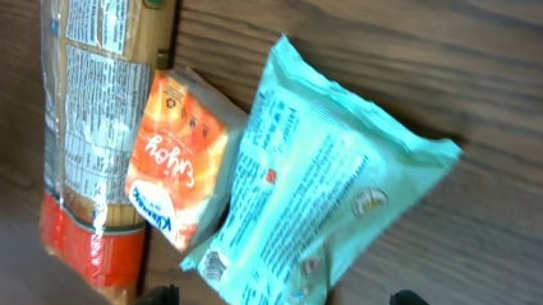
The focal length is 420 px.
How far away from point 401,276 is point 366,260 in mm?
16

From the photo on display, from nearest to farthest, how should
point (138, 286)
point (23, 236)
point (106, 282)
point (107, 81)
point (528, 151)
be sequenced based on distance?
point (528, 151)
point (107, 81)
point (106, 282)
point (138, 286)
point (23, 236)

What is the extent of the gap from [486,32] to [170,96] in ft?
0.429

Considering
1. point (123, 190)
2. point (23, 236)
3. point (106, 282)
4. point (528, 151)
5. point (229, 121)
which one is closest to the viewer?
point (528, 151)

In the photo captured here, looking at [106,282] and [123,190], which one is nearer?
[123,190]

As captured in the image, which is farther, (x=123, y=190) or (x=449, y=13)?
(x=123, y=190)

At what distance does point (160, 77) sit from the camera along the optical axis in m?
0.193

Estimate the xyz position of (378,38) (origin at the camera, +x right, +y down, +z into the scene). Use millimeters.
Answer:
(41, -43, 158)

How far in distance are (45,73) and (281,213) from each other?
161 mm

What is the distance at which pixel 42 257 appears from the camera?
360mm

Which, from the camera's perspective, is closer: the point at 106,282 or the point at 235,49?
the point at 235,49

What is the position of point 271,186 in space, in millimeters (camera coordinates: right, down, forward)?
(0, 14, 169)

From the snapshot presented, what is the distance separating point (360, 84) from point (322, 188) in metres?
0.045

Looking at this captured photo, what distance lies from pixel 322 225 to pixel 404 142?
43mm

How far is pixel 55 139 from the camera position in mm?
241

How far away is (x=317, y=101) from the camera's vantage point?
15.3cm

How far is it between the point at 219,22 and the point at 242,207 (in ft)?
0.296

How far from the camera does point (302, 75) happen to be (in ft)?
0.521

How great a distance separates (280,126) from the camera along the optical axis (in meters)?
0.163

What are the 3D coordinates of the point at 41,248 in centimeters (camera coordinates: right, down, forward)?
(-19.6, 8.2, 35.8)

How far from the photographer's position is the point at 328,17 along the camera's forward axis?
16.8 centimetres

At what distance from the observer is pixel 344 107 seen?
0.151 meters

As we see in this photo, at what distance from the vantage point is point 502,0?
0.433ft
